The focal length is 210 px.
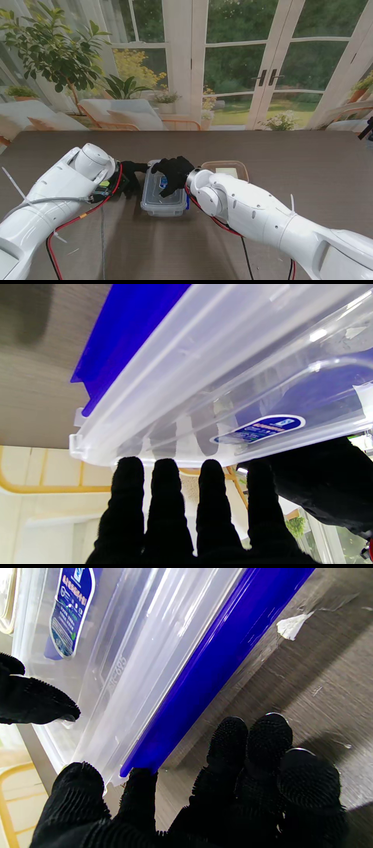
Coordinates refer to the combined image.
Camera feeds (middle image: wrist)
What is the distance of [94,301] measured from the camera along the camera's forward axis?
0.114 metres

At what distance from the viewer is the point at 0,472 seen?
30.2cm

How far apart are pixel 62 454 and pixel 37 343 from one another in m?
0.250

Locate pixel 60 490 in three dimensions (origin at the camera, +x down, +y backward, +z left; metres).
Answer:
(0.100, -0.334, 0.189)

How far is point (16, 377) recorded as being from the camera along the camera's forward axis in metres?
0.169

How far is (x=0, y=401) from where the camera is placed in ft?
0.657

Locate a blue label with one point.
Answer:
(260,429)

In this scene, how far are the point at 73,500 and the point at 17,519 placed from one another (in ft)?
0.221

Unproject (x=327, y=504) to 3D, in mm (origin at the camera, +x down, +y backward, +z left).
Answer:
(69, -171, -120)

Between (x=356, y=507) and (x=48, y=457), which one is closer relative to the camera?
(x=356, y=507)

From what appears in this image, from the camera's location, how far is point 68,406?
217mm

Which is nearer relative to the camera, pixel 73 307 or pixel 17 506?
pixel 73 307

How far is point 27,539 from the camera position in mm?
304

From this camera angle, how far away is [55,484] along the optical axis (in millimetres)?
333

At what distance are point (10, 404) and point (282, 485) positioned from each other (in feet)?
0.862

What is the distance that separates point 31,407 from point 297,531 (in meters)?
0.824

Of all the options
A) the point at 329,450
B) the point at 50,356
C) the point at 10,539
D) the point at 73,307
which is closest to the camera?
the point at 73,307

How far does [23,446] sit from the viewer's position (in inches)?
12.58
